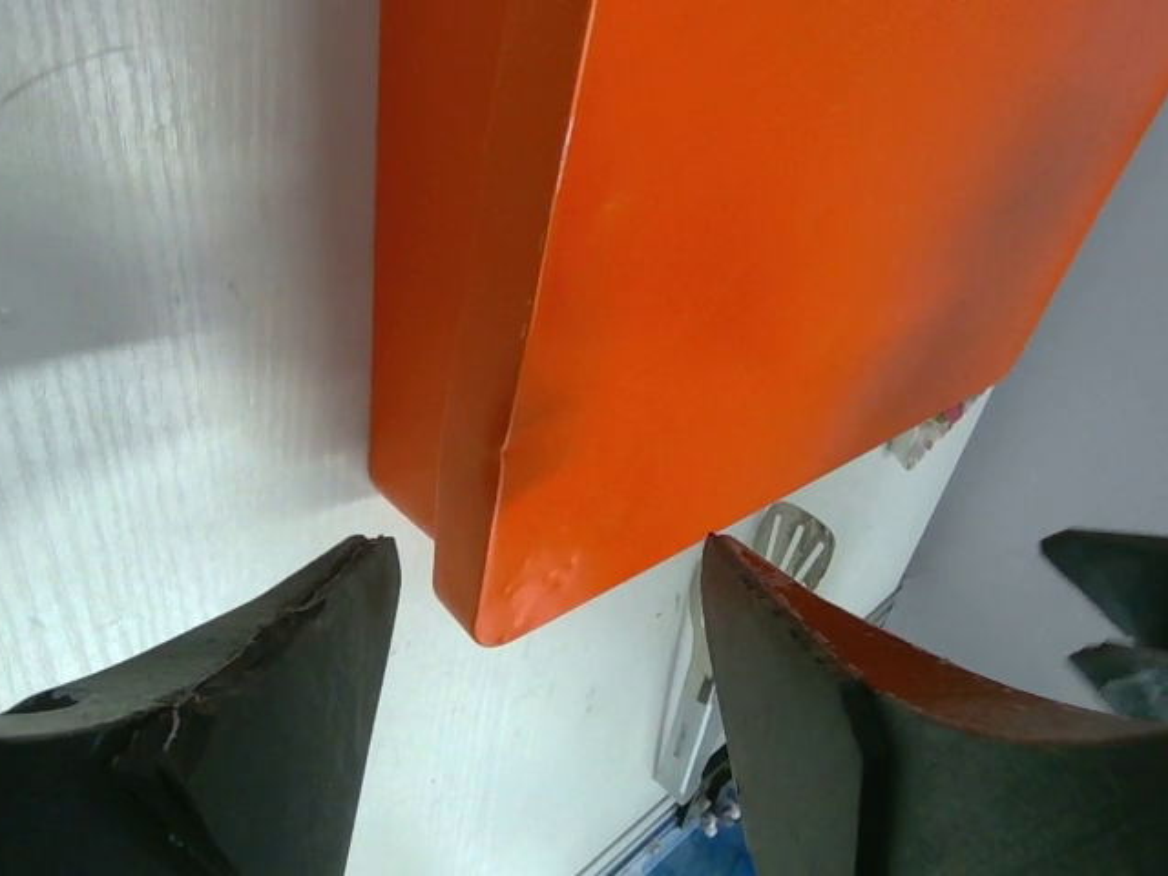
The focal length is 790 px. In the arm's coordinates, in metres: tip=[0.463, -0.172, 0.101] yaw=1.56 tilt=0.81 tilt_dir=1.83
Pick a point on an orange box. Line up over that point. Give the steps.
Orange box: pixel (738, 208)
Going straight down, the gripper lands at: (484, 500)
Error right in the picture ≈ 0.067 m
Error up in the picture ≈ 0.044 m
Picture right, in the arm's axes = (cos(yaw), sin(yaw)) = (cos(1.56), sin(1.56)) = (0.011, 1.000)
Picture up, in the arm's axes = (-sin(yaw), cos(yaw)) = (-1.000, 0.011)
Move = error right × picture right + error up × picture up = 0.067 × (0.011, 1.000) + 0.044 × (-1.000, 0.011) = (-0.043, 0.067) m
New position = tip + move = (0.463, -0.172) + (-0.043, 0.067) = (0.420, -0.105) m
Distance to move = √((-0.043)² + 0.067²) = 0.080 m
Lined up before moving (within 0.02 m)? 0.080 ≥ 0.02, so no
